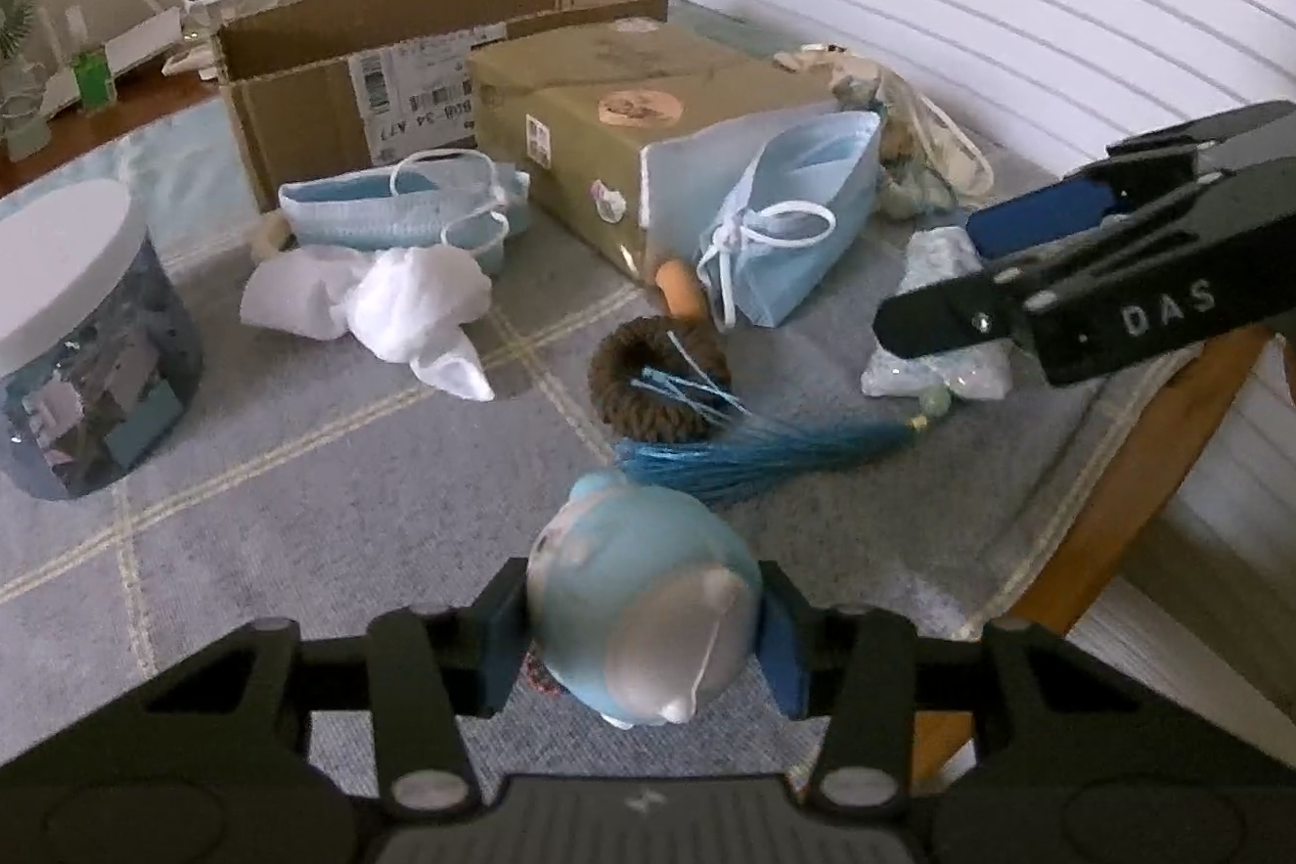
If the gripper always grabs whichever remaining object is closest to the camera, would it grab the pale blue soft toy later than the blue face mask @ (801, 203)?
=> no
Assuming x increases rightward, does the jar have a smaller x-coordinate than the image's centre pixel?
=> yes
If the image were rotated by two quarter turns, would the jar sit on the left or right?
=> right
